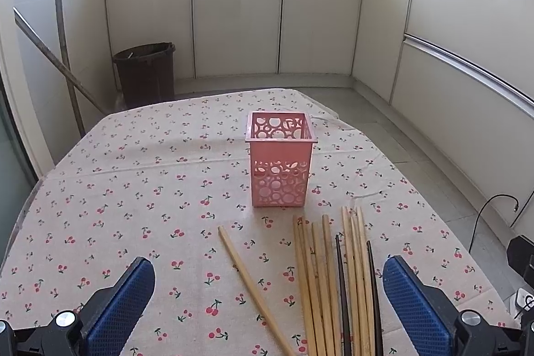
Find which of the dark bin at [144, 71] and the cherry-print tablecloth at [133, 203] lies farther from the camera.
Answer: The dark bin
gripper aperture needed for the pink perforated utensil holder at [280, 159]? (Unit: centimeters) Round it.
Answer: 7 cm
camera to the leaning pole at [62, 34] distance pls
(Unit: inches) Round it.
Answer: 19 in
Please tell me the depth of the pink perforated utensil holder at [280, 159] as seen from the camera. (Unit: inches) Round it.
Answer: 12 in
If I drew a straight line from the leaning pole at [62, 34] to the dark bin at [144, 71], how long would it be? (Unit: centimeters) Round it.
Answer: 42 cm
